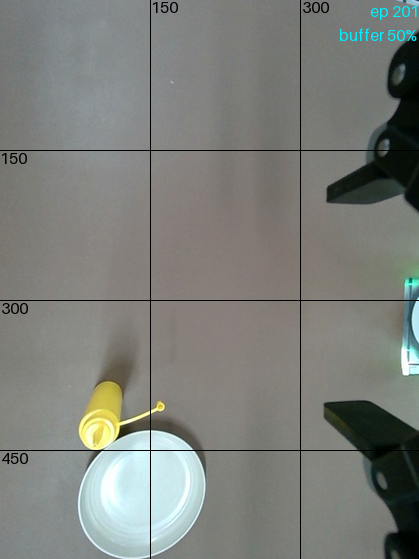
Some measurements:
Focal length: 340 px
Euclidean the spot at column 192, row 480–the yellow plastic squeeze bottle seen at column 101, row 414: 9.9 in
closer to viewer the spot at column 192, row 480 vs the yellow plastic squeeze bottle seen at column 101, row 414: The yellow plastic squeeze bottle seen at column 101, row 414
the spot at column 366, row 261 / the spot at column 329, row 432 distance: 13.2 in
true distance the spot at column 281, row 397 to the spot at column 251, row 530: 9.4 in
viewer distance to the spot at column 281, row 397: 24.2 in
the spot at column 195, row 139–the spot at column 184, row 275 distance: 9.4 in
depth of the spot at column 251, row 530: 23.5 in
